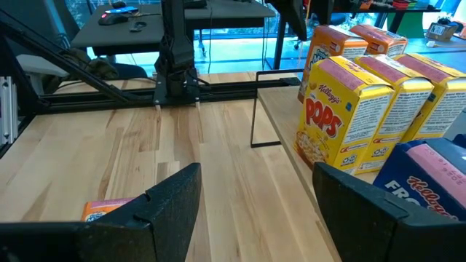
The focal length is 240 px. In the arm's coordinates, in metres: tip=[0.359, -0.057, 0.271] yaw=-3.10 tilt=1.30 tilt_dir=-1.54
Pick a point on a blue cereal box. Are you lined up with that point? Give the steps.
Blue cereal box: pixel (421, 175)
Going straight down, the gripper lands: below the picture
Offset right in the picture ≈ 0.095 m
Offset up in the picture ≈ 0.016 m
Picture right, in the arm's axes = (cos(yaw), sin(yaw)) = (cos(-3.10), sin(-3.10)) = (-0.999, -0.042)
Picture up, in the arm's axes = (-sin(yaw), cos(yaw)) = (0.042, -0.999)
Move = offset right × picture right + offset up × picture up = 0.095 × (-0.999, -0.042) + 0.016 × (0.042, -0.999) = (-0.094, -0.020) m
Goal = tip + move = (0.359, -0.057) + (-0.094, -0.020) = (0.265, -0.077) m
Length of the move = √((-0.094)² + (-0.020)²) = 0.096 m
Lined up (within 0.02 m)? 0.096 ≥ 0.02, so no
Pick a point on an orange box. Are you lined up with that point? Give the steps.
Orange box: pixel (387, 43)
Going straight down, the gripper lands: below the picture
Offset right in the picture ≈ 0.190 m
Offset up in the picture ≈ 0.247 m
Picture right, in the arm's axes = (cos(yaw), sin(yaw)) = (cos(-3.10), sin(-3.10)) = (-0.999, -0.042)
Picture up, in the arm's axes = (-sin(yaw), cos(yaw)) = (0.042, -0.999)
Move = offset right × picture right + offset up × picture up = 0.190 × (-0.999, -0.042) + 0.247 × (0.042, -0.999) = (-0.179, -0.255) m
Goal = tip + move = (0.359, -0.057) + (-0.179, -0.255) = (0.180, -0.312) m
Length of the move = √((-0.179)² + (-0.255)²) = 0.312 m
Lined up (within 0.02 m)? 0.312 ≥ 0.02, so no
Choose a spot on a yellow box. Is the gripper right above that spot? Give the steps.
Yellow box: pixel (346, 98)
Going straight down, the gripper lands: below the picture
Offset right in the picture ≈ 0.088 m
Offset up in the picture ≈ 0.110 m
Picture right, in the arm's axes = (cos(yaw), sin(yaw)) = (cos(-3.10), sin(-3.10)) = (-0.999, -0.042)
Picture up, in the arm's axes = (-sin(yaw), cos(yaw)) = (0.042, -0.999)
Move = offset right × picture right + offset up × picture up = 0.088 × (-0.999, -0.042) + 0.110 × (0.042, -0.999) = (-0.083, -0.114) m
Goal = tip + move = (0.359, -0.057) + (-0.083, -0.114) = (0.276, -0.171) m
Length of the move = √((-0.083)² + (-0.114)²) = 0.141 m
Lined up (within 0.02 m)? 0.141 ≥ 0.02, so no
